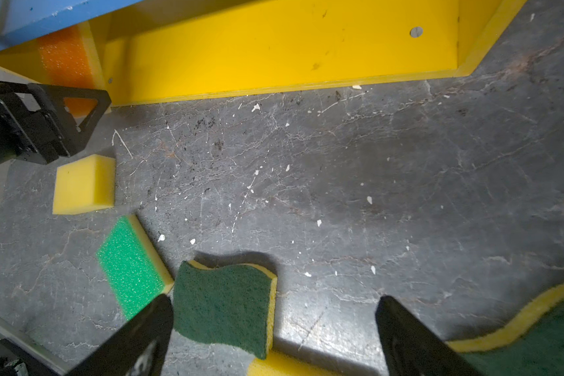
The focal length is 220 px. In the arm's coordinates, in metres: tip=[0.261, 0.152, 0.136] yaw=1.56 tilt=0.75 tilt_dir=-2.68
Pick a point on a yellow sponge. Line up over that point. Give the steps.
Yellow sponge: pixel (86, 178)
Going straight down, the gripper lands at: (324, 259)
Offset right in the image ≈ -0.332 m
Offset up in the image ≈ 0.091 m
Image right, in the arm's axes = (cos(yaw), sin(yaw)) = (cos(1.56), sin(1.56)) = (0.011, 1.000)
Image up, in the arm's axes = (-sin(yaw), cos(yaw)) = (-1.000, 0.011)
Move = offset right × image right + offset up × image up = -0.332 × (0.011, 1.000) + 0.091 × (-1.000, 0.011) = (-0.095, -0.331) m
Goal = tip + move = (0.261, 0.152) + (-0.095, -0.331) = (0.166, -0.179) m
Distance to move = √((-0.095)² + (-0.331)²) = 0.344 m
Lined up already (within 0.02 m)? 0.344 ≥ 0.02, so no
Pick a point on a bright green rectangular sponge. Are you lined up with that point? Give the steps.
Bright green rectangular sponge: pixel (138, 277)
Going straight down, the gripper lands at: (324, 259)
Offset right in the image ≈ -0.221 m
Offset up in the image ≈ -0.028 m
Image right, in the arm's axes = (cos(yaw), sin(yaw)) = (cos(1.56), sin(1.56)) = (0.011, 1.000)
Image up, in the arm's axes = (-sin(yaw), cos(yaw)) = (-1.000, 0.011)
Move = offset right × image right + offset up × image up = -0.221 × (0.011, 1.000) + (-0.028) × (-1.000, 0.011) = (0.026, -0.221) m
Goal = tip + move = (0.261, 0.152) + (0.026, -0.221) = (0.287, -0.069) m
Distance to move = √(0.026² + (-0.221)²) = 0.223 m
Lined up (within 0.02 m)? 0.223 ≥ 0.02, so no
